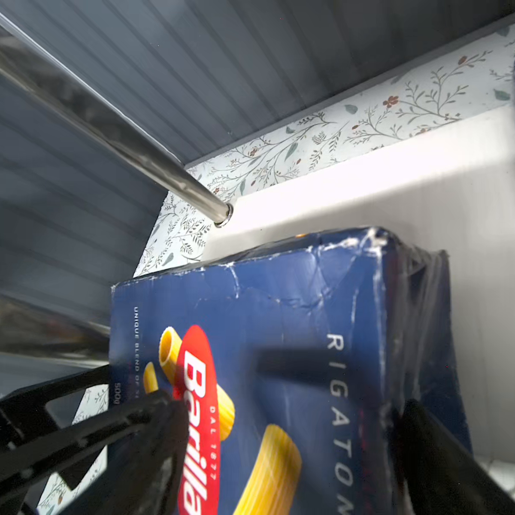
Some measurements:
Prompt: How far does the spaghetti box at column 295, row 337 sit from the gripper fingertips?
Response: 0.026 meters

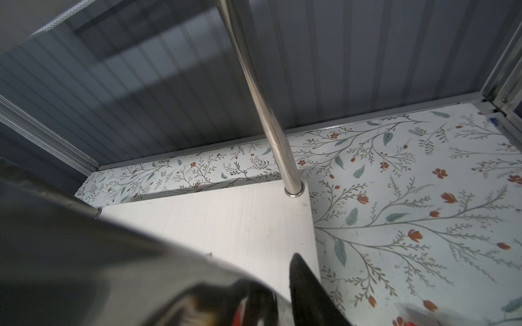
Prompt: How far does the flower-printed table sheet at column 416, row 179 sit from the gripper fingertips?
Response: 0.326 meters

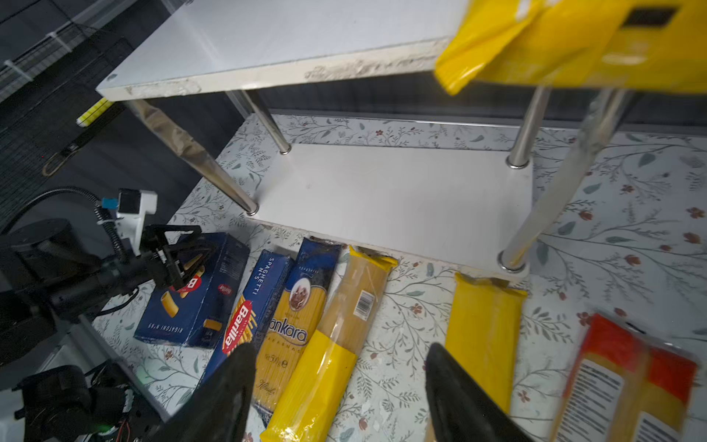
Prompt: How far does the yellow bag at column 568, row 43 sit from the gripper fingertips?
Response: 0.124 meters

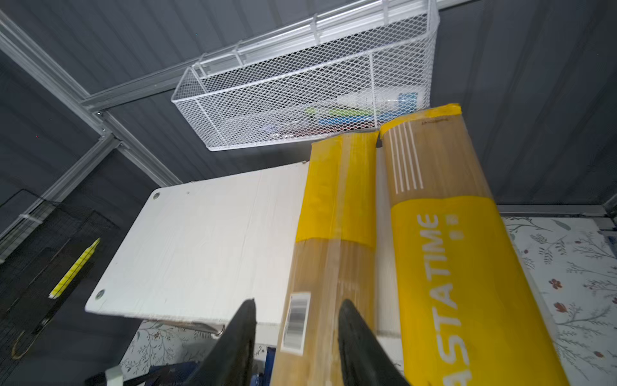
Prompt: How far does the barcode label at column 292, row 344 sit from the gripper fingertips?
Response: 0.085 meters

